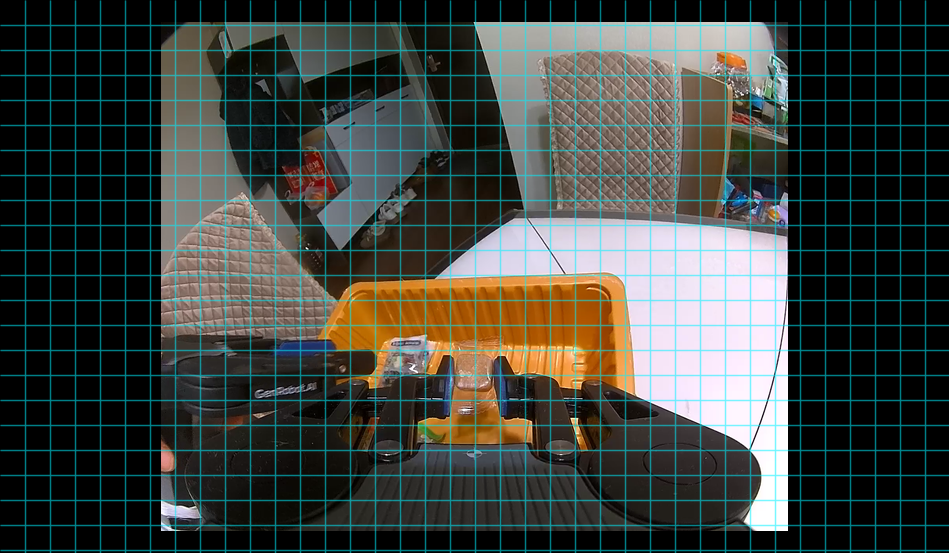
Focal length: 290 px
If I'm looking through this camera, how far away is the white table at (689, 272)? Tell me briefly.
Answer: Depth: 0.27 m.
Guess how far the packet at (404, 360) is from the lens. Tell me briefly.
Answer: 0.27 m or so.
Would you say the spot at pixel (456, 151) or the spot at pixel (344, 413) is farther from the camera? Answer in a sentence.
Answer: The spot at pixel (456, 151) is farther.
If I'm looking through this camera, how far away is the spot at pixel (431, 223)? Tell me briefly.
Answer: Around 1.99 m.
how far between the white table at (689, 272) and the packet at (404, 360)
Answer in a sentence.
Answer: It comes to 0.33 m.
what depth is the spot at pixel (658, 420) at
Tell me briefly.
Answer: Close to 0.06 m.
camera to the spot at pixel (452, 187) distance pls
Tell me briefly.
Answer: Roughly 2.31 m from the viewpoint.
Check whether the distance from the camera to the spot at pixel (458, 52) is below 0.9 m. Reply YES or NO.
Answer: NO
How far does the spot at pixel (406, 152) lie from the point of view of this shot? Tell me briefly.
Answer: Maybe 2.39 m.
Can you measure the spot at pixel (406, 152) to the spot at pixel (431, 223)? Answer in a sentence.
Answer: It's about 0.94 m.
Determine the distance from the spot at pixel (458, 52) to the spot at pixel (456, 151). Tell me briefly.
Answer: Somewhere around 1.11 m.
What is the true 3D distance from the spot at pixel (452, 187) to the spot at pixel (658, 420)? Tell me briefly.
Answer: Estimated: 2.44 m.
